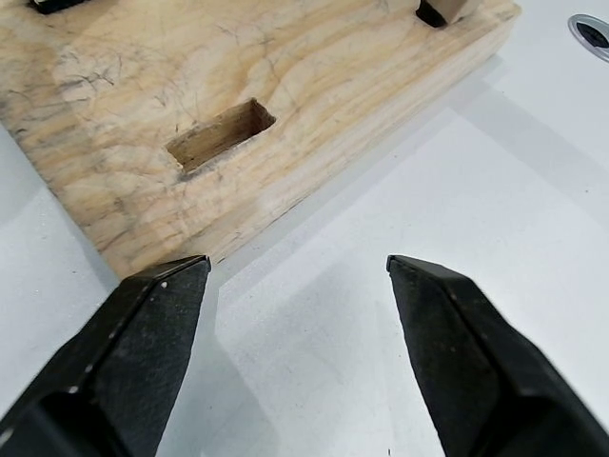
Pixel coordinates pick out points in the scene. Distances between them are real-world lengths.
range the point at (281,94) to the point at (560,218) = 14cm
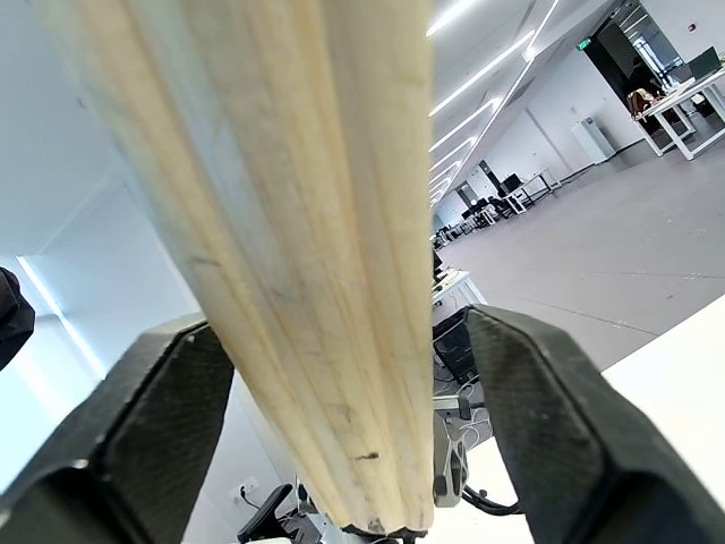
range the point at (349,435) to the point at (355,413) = 1cm
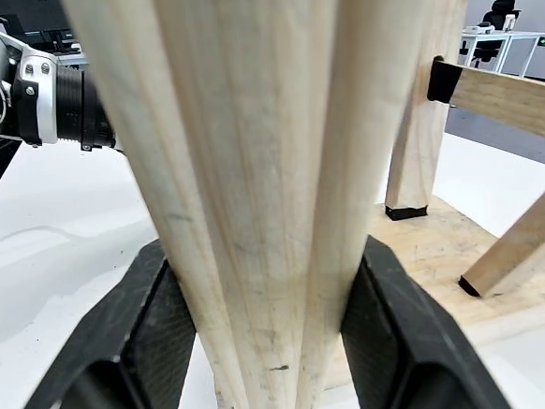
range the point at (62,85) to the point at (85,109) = 2cm
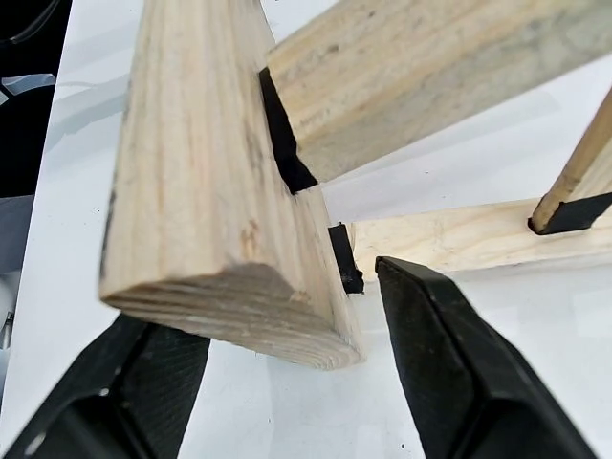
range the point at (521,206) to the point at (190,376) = 17cm
